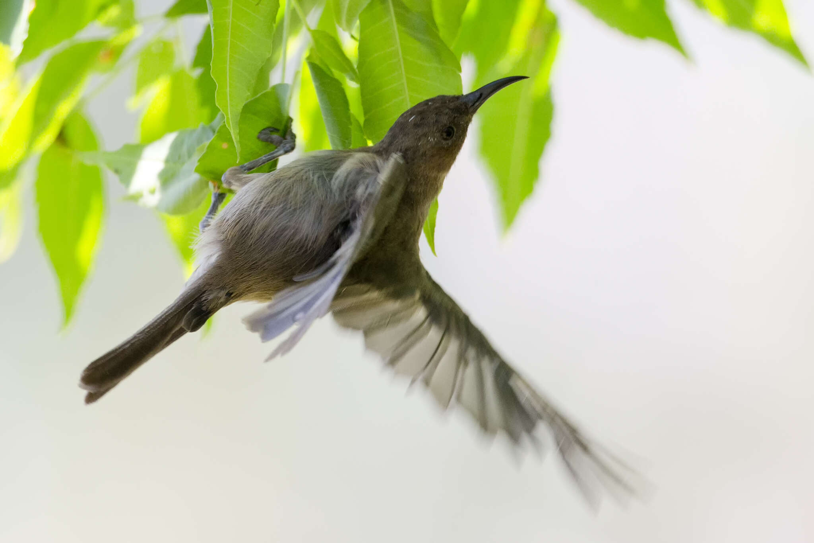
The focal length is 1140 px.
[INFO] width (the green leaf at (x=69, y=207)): 1.6 cm
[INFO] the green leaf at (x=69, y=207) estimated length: 5.2 cm
